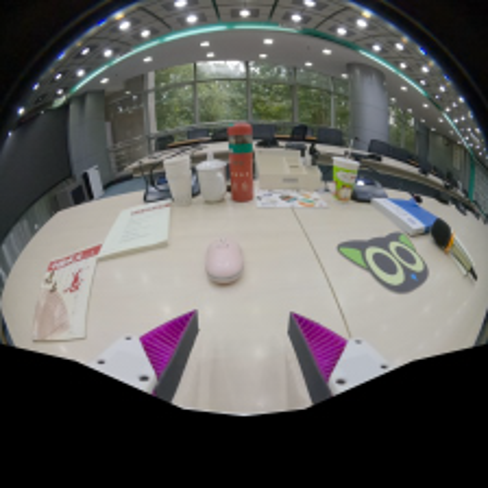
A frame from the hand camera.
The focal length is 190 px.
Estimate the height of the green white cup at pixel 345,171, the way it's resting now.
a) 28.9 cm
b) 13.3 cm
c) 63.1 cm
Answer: b) 13.3 cm
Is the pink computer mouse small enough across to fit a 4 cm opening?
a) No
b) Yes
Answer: a) No
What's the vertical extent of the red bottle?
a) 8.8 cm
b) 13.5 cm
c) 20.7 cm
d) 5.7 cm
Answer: c) 20.7 cm
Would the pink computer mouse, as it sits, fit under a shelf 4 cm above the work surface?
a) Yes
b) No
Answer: a) Yes
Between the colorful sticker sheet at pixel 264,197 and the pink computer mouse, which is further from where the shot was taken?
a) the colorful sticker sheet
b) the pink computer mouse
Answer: a) the colorful sticker sheet
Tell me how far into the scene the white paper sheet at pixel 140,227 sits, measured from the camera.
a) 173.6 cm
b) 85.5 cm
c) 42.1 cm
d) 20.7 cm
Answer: c) 42.1 cm
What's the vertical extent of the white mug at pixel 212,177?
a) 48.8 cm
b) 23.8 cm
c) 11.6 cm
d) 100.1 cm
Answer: c) 11.6 cm
